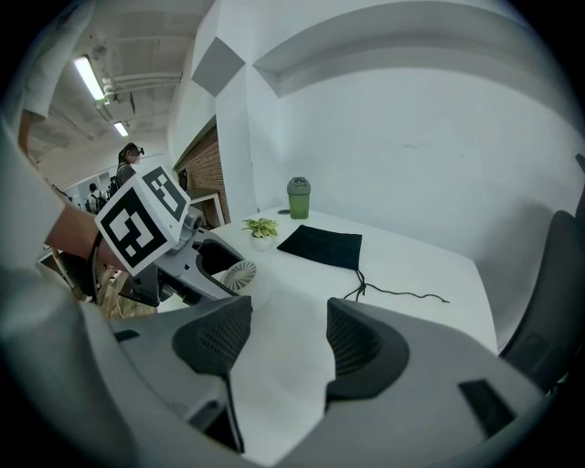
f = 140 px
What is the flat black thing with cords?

A drawstring pouch

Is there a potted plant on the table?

Yes, a small potted plant is on the table.

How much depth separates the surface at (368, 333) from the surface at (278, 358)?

approximately 8.8 cm

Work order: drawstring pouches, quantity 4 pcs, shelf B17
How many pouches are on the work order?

4 pcs

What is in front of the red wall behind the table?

The wall is white, not red.

